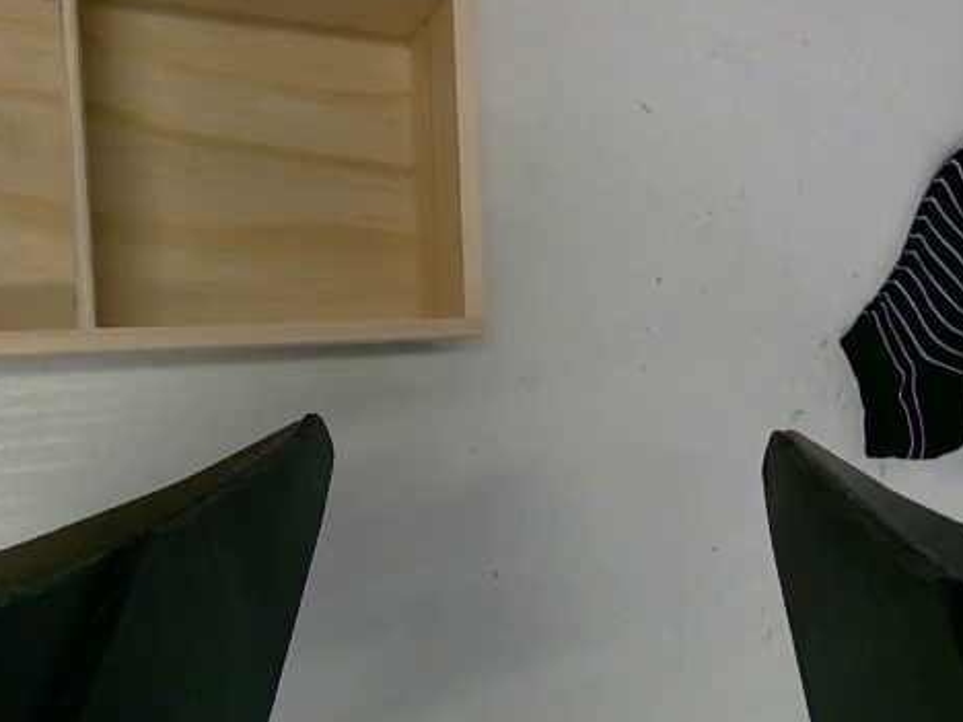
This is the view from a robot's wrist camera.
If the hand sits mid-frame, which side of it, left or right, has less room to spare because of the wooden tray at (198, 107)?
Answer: Left.
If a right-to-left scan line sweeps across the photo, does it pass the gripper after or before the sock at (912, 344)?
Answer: After.
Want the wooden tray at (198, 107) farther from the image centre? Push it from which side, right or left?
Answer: Right.
